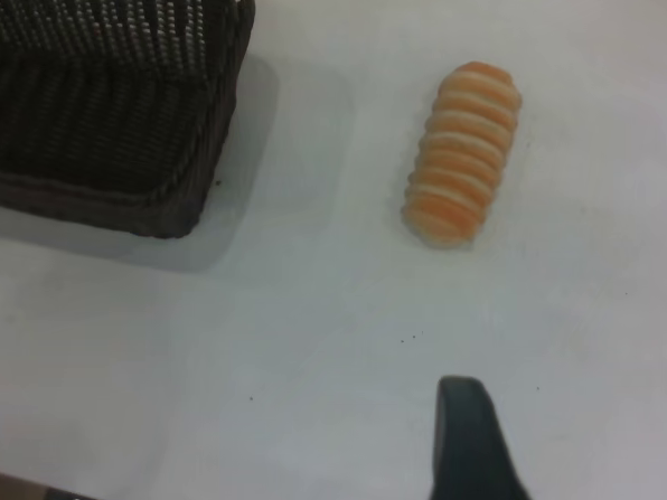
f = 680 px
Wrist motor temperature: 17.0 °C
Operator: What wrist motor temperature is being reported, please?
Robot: 17.0 °C
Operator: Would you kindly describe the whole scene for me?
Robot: A pale surface with a few small dark specks holds a dark woven basket and a ridged, golden-orange piece that looks like bread. A blurry dark finger, probably part of the gripper, reaches in from the bottom edge.
Operator: Is the camera more than 1 meter away from the bread at (463, 152)?
Robot: No.
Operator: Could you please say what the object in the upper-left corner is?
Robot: It is a dark woven basket, partly cut off by the edge of the photo.
Operator: Let me know the depth of the surface at (477, 64). (in meters) Number only.
Robot: 0.521
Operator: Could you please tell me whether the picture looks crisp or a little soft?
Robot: The picture looks a little soft, with the dark shape at the bottom edge especially blurry.
Operator: distance between the surface at (140, 441) and the bread at (463, 152)? (in meters) Number only.
Robot: 0.300
